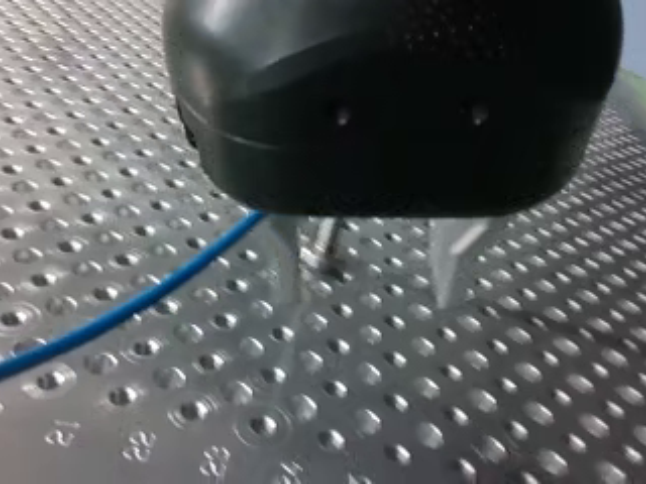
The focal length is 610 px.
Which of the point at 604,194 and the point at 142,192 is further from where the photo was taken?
the point at 604,194

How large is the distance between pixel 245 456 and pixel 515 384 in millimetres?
102

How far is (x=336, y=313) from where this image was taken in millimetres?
221

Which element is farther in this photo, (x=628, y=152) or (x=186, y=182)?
(x=628, y=152)

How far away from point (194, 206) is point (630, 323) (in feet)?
0.633

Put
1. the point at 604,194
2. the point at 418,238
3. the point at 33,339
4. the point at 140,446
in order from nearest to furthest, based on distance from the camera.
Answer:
the point at 140,446
the point at 33,339
the point at 418,238
the point at 604,194

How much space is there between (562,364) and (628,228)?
150mm

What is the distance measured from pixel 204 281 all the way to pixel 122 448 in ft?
0.242

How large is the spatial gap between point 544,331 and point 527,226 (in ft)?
0.285

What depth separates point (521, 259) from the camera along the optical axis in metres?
0.287

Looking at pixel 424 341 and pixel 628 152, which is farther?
pixel 628 152

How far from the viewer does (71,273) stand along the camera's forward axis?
0.678 ft

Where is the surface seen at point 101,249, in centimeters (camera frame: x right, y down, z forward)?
(-7.9, 0.3, 22.0)

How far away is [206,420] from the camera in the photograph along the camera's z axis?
6.70 inches

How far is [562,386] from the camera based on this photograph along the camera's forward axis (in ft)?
0.718

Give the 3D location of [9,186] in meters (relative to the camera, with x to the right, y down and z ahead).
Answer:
(-0.121, -0.021, 0.239)

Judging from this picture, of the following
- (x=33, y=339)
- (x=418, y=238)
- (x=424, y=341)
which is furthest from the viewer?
(x=418, y=238)

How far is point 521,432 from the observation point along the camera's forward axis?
195 millimetres

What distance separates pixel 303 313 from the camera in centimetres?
21.7

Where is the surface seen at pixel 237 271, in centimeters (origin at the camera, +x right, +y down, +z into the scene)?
(-3.2, 1.1, 22.8)

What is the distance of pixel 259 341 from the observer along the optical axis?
0.657 feet

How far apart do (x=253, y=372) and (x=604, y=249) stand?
212 millimetres

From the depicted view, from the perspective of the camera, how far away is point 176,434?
6.46 inches
